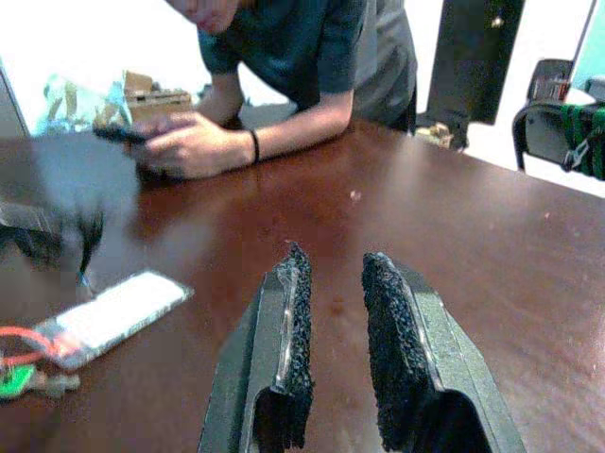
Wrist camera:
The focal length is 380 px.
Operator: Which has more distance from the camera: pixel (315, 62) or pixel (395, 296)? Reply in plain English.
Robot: My answer is pixel (315, 62).
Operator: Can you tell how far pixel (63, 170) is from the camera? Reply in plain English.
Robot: 561 millimetres, roughly.
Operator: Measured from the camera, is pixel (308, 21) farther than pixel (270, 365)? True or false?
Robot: true
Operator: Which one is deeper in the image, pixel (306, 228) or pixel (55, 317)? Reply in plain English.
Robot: Pixel (306, 228) is further away.
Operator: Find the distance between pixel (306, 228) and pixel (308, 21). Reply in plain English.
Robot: Close to 415 millimetres.
